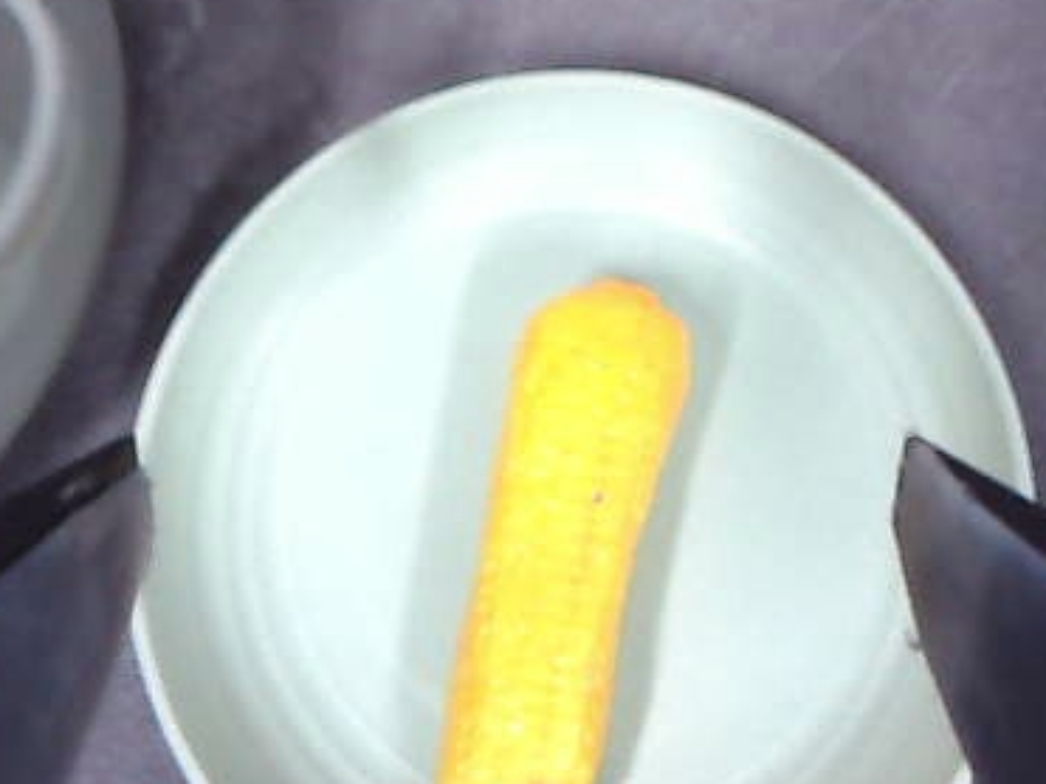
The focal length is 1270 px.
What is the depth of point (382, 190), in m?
0.315
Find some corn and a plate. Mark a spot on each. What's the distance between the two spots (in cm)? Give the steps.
Corn: pixel (559, 599), depth ~ 26.3 cm
Plate: pixel (308, 401), depth ~ 31.4 cm
Difference in the image plane ~ 6.9 cm
Depth difference = 31.4 - 26.3 = 5.1 cm
Distance = sqrt(difference in the image plane**2 + depth difference**2) = sqrt(6.9**2 + 5.1**2) = 8.6 cm
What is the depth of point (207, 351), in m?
0.304
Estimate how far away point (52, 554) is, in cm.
10.6
